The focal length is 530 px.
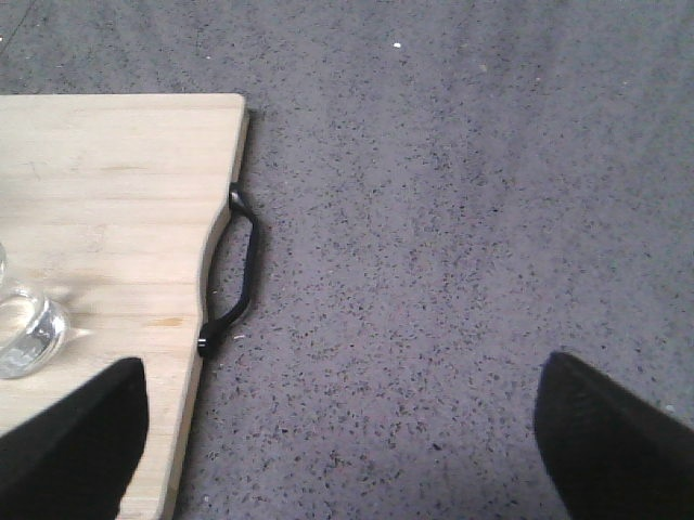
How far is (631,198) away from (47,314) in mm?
340

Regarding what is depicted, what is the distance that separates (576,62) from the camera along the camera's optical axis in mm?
412

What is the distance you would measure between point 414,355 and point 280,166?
16.0 centimetres

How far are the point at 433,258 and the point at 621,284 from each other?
104 millimetres

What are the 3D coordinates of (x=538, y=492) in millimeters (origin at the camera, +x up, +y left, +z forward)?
(-108, -83, 236)

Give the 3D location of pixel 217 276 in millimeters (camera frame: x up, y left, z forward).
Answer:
(-16, 77, 307)

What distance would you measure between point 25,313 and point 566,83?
38.2 cm

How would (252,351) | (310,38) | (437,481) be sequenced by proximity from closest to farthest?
(437,481) → (252,351) → (310,38)

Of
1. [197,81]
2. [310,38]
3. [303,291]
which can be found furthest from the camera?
[310,38]

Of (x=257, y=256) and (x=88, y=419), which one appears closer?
(x=88, y=419)

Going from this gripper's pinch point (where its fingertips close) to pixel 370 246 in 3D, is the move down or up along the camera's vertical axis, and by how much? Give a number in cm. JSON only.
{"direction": "up", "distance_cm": 3.3}

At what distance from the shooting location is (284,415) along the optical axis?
0.847 ft

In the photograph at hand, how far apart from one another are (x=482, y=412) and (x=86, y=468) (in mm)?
203

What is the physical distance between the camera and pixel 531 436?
251 millimetres

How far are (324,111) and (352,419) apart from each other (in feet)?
0.74

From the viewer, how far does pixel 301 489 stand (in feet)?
0.78

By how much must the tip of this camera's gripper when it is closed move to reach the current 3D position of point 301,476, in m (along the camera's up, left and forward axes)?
(-0.071, 0.023, 0.125)

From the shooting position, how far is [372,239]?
0.32 metres

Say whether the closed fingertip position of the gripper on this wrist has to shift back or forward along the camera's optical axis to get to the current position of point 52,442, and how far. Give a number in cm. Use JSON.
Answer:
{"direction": "back", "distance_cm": 3.7}

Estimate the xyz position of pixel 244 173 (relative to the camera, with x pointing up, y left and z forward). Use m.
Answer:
(0.050, 0.071, 0.354)

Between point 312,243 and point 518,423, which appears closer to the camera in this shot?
point 518,423

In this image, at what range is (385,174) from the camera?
349 millimetres

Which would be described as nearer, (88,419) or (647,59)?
(88,419)

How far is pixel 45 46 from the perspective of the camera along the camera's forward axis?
44.3 cm

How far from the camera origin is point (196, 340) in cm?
26.6

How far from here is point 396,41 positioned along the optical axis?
43.5 centimetres

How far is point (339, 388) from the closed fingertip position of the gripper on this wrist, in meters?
0.15
